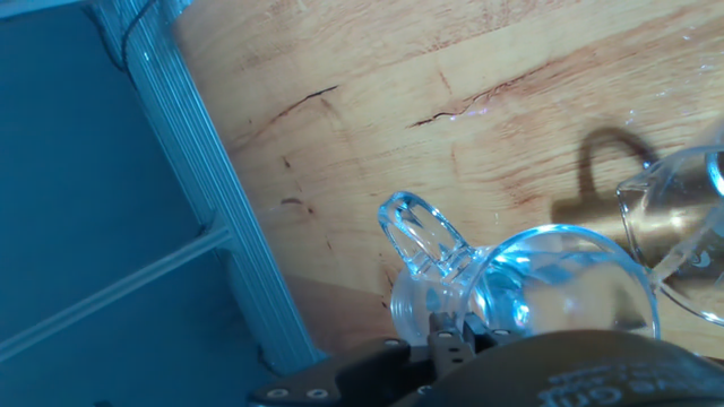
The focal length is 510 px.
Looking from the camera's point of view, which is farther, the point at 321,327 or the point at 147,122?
the point at 147,122

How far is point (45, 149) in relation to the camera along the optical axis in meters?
1.001

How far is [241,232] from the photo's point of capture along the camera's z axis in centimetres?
97.9

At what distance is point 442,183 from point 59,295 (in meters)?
0.878

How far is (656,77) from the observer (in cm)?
30.5

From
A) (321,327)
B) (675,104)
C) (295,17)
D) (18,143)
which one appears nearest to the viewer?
(675,104)

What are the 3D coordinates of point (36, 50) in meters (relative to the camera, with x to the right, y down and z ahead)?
(-0.648, -0.303, 0.998)

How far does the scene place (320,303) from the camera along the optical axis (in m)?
0.845

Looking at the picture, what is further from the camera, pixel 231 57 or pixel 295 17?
pixel 231 57

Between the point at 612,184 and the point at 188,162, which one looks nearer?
the point at 612,184

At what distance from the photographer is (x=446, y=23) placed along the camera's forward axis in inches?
15.83

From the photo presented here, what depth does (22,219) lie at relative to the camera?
977 millimetres

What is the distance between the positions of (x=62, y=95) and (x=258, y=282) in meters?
0.536

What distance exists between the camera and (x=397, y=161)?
52.3cm

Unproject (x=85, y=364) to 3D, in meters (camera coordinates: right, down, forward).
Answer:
(-0.593, 0.332, 1.072)

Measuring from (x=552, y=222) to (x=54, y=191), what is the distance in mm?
970

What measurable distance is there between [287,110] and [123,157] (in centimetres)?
60.1

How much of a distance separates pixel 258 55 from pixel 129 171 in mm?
587

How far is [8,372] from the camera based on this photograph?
0.994m

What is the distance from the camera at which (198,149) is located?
948 mm

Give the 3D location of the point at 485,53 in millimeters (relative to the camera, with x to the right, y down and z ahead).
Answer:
(88, -115, 387)

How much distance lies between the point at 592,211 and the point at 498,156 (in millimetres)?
85

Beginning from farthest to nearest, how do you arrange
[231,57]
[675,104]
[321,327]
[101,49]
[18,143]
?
[101,49] > [18,143] > [321,327] > [231,57] > [675,104]
